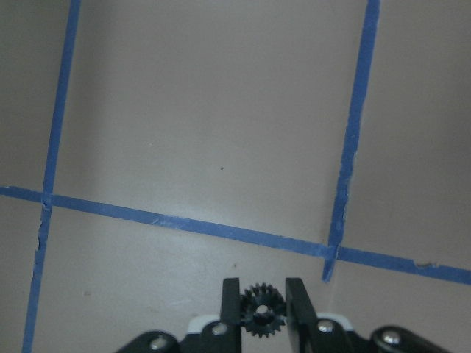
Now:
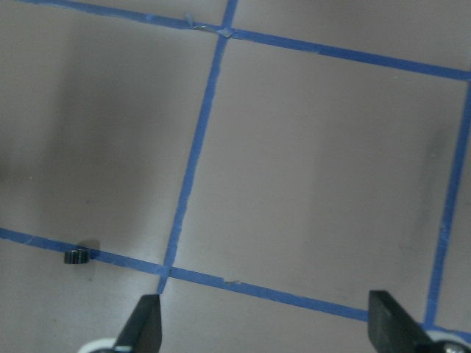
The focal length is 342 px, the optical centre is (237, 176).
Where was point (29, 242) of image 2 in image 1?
[156, 222]
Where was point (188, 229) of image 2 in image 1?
[358, 196]
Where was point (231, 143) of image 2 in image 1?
[412, 77]
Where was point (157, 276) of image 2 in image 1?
[321, 258]
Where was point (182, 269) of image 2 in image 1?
[354, 250]
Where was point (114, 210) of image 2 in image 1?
[258, 178]
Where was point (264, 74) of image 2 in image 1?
out of view
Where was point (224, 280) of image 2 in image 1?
[415, 262]
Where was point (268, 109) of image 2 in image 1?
[464, 25]
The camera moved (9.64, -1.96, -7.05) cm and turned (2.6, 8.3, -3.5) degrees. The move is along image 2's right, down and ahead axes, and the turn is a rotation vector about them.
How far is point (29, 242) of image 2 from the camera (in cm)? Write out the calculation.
Match in image 1: (156, 222)
Lens distortion: small
With the camera's turn undone = (156, 222) rotated by (-2.6, -8.3, 3.5) degrees = (97, 234)
Disparity in x = 97 - 29 = 68 px
Pixels from centre = 97 - 237 = -140 px
Depth = (focal length * move right - pixels from centre * move ahead) / disparity = (342 * 9.64 - (-140) * (-7.05)) / 68 = (3296.88 - 987) / 68 = 2309.88 / 68 = 34.0 cm
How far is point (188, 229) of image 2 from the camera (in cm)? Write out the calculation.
Match in image 1: (358, 196)
Lens distortion: small
With the camera's turn undone = (358, 196) rotated by (-2.6, -8.3, 3.5) degrees = (303, 216)
Disparity in x = 303 - 188 = 115 px
Pixels from centre = 303 - 237 = 66 px
Depth = (focal length * move right - pixels from centre * move ahead) / disparity = (342 * 9.64 - 66 * (-7.05)) / 115 = (3296.88 - (-465.3)) / 115 = 3762.18 / 115 = 32.7 cm
